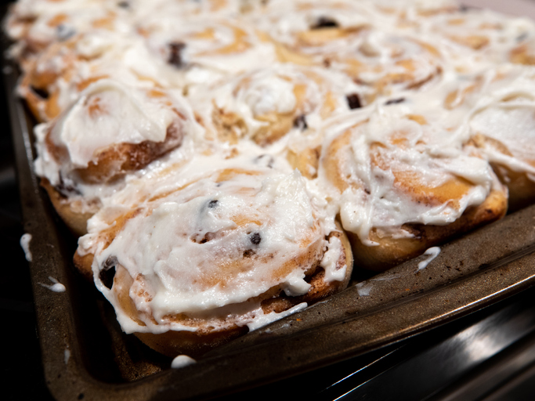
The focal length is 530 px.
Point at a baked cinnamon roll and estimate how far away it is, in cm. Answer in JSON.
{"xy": [213, 254], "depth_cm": 16.6}
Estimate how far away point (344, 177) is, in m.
0.192
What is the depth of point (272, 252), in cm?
16.8
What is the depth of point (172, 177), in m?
0.199
